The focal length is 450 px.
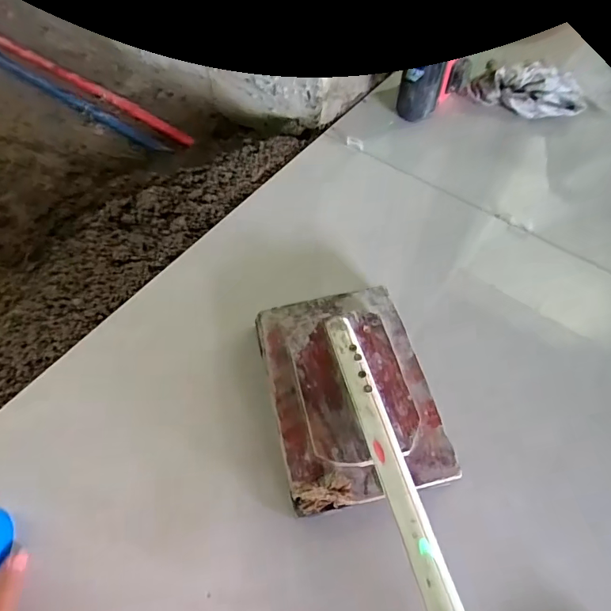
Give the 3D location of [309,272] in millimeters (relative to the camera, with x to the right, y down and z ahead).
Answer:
(5, -44, 600)

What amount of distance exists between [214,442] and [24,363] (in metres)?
0.252

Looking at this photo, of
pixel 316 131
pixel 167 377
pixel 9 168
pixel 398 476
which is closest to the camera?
pixel 398 476

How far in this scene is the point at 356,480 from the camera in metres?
0.410

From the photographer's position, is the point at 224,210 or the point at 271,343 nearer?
the point at 271,343

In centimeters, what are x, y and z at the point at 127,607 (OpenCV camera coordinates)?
(-15.7, 26.6, 39.3)

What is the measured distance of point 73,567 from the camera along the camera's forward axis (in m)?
0.403

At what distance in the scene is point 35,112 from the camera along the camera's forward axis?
0.885 m

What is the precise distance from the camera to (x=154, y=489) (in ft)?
1.436

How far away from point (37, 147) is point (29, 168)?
2.30 inches

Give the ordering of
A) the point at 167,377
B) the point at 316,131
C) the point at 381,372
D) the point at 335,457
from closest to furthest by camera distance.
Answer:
the point at 335,457
the point at 381,372
the point at 167,377
the point at 316,131

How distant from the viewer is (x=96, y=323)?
1.786ft

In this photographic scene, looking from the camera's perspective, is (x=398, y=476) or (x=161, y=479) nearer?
(x=398, y=476)

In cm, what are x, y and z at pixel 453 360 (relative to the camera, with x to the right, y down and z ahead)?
(18.5, 6.9, 55.8)

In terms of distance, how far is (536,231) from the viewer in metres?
1.797

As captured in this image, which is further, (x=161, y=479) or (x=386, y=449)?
(x=161, y=479)

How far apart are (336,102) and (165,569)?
2.174 ft

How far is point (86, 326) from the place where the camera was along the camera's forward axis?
1.773ft

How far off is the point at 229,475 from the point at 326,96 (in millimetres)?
567

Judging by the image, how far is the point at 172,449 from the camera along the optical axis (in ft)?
1.489

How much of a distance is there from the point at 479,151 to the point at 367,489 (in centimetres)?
63.1

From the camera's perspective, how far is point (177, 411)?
47.2cm

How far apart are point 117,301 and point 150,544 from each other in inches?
11.20
